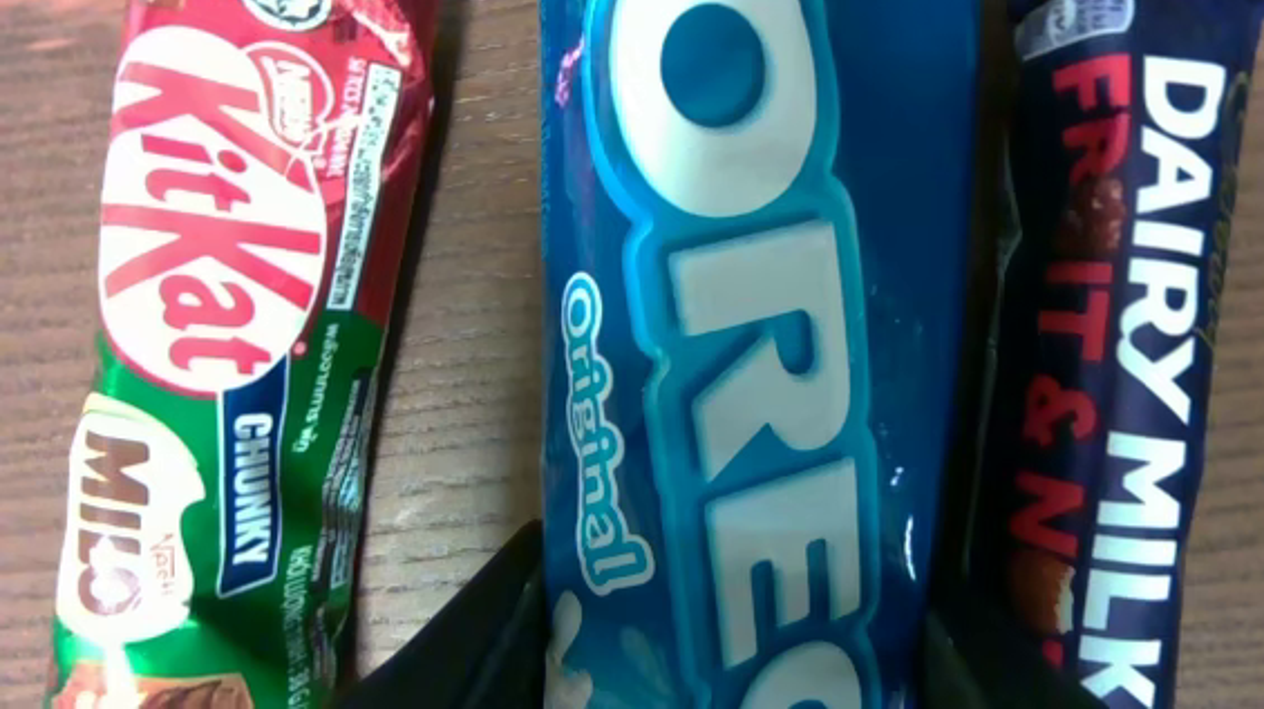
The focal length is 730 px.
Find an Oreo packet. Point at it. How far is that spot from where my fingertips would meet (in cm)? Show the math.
Where the fingertips would meet: at (714, 563), depth ≈ 9.5 cm
Oreo packet: at (763, 25), depth ≈ 6.7 cm
Forward = object depth - fingertip depth = 6.7 - 9.5 = -2.8 cm
Right of the fingertips ≈ 0.5 cm
Down from the fingertips ≈ -6.0 cm
Straight-line distance = √(forward² + right² + down²) = √((-2.8)² + 0.5² + (-6.0)²) = 6.6 cm
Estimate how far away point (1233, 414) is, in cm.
10.6
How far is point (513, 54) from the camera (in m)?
0.106
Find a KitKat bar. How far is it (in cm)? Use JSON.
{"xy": [271, 79], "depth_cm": 8.5}
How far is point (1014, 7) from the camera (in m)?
0.094
